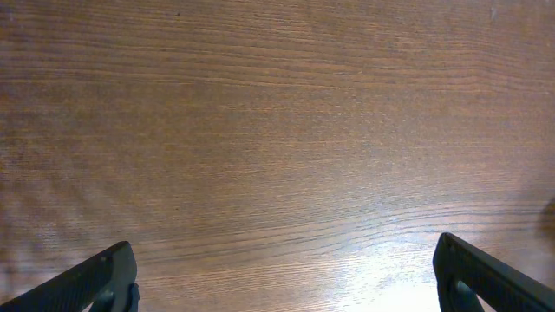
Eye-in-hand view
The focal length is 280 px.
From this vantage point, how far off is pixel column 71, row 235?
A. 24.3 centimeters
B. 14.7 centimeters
A

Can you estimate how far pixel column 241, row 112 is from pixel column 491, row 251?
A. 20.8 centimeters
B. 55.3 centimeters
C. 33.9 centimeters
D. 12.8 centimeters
C

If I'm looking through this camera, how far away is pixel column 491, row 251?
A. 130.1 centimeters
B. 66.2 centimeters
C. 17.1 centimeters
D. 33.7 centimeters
D

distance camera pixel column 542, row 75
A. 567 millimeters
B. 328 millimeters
B

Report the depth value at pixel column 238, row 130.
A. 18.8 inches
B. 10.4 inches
B

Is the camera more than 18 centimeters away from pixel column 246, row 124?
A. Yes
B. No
A

